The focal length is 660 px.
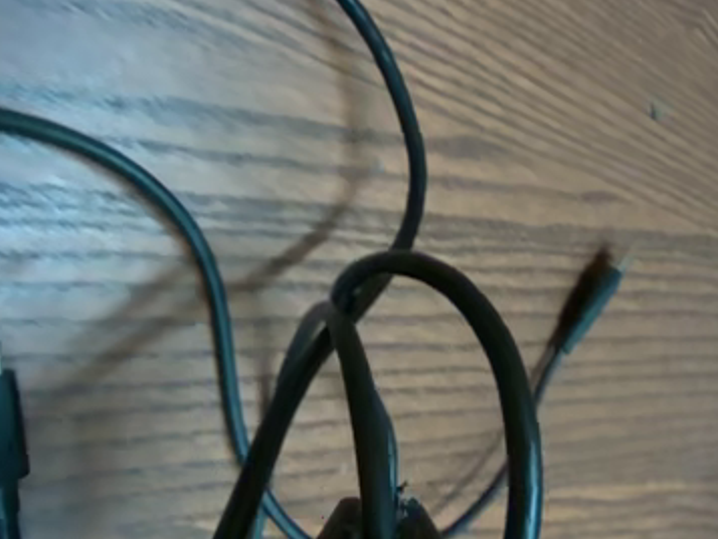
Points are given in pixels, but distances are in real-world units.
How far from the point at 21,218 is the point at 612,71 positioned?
0.684ft

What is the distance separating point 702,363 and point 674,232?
2.91 inches

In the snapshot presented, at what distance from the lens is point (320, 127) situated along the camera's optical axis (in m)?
0.175

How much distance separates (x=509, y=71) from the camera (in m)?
0.215

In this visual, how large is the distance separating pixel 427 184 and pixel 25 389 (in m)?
0.117

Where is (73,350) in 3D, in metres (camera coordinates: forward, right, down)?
(0.144, -0.062, 0.018)

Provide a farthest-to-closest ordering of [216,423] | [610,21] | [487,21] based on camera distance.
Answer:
[610,21], [487,21], [216,423]

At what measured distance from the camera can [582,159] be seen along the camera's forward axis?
0.241m

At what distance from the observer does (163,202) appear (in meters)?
0.150

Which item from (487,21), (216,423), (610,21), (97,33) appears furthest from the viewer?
(610,21)

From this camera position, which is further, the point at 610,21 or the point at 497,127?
the point at 610,21

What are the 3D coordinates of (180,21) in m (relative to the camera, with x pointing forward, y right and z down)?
(0.152, -0.040, -0.056)

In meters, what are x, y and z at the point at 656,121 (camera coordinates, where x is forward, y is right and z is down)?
(0.267, 0.123, -0.061)

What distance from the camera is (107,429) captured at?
15.0 cm

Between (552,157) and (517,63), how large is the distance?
1.40 inches

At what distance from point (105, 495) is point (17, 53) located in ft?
0.317

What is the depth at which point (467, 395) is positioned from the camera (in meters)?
0.217

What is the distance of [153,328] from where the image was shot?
15.4 cm

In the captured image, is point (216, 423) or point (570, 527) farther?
point (570, 527)

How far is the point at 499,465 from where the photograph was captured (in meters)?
0.229

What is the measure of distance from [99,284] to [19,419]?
3.2 centimetres

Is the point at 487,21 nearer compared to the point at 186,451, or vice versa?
the point at 186,451

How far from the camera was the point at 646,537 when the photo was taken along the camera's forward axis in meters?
0.296
